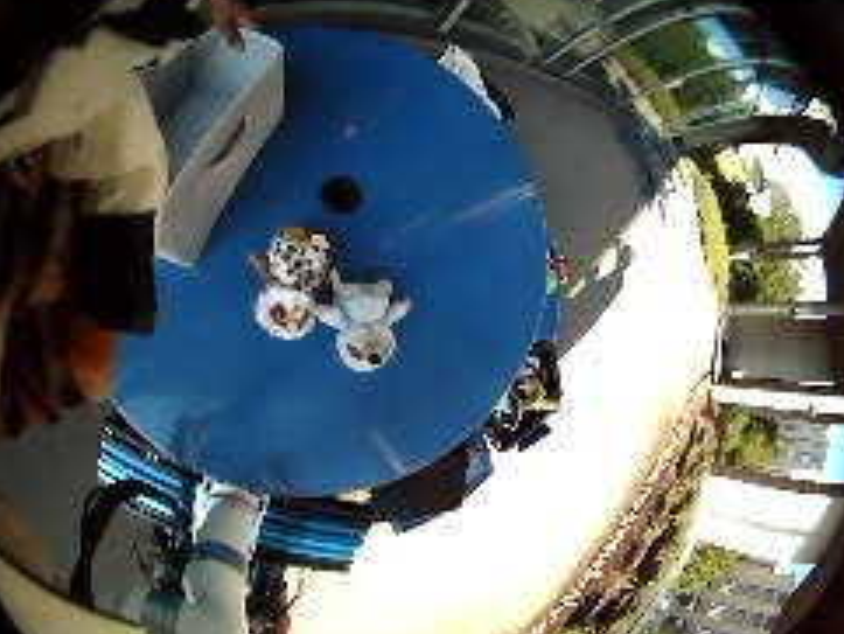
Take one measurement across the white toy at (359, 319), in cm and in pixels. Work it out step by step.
Physical size ≈ 13.1 cm
Edges: (343, 362), (374, 280)
Size in the image = √((374 − 343)² + (362 − 280)²) = 88 px
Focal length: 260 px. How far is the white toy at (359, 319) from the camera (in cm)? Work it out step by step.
Depth = focal length × physical size / size in the image = 260 × 13.1 / 88 = 38.7 cm
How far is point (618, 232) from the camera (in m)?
2.357
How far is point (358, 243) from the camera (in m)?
0.442
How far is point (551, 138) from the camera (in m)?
1.927
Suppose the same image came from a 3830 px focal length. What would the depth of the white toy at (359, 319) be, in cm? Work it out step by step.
Depth = focal length × physical size / size in the image = 3830 × 13.1 / 88 = 570.1 cm
